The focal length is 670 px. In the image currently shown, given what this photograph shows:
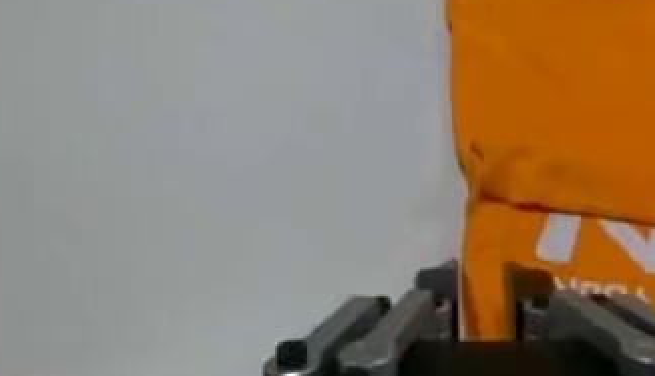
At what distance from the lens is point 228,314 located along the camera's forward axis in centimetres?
25.5

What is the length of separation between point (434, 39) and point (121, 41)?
6.56 inches

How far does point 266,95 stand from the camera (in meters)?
0.34

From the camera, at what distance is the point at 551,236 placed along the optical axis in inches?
10.94

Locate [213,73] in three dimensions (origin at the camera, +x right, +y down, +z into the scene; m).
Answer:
(-0.056, -0.058, 0.347)

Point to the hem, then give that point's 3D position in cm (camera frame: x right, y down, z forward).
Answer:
[481,286], at (6.3, 4.0, 26.8)

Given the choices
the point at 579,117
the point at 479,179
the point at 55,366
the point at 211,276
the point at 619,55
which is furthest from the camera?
the point at 619,55

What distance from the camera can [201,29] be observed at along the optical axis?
1.220ft

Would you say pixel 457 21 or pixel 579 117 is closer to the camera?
pixel 579 117

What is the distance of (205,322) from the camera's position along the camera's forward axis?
253mm

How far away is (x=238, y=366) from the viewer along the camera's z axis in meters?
0.24

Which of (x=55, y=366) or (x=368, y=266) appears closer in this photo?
(x=55, y=366)

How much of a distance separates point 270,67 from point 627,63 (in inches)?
8.00

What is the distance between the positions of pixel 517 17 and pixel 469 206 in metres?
0.16

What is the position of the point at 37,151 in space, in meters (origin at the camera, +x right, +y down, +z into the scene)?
(-0.121, -0.017, 0.309)

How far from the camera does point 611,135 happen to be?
31.7 centimetres

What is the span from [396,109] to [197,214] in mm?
109

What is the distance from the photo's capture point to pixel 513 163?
0.991 ft
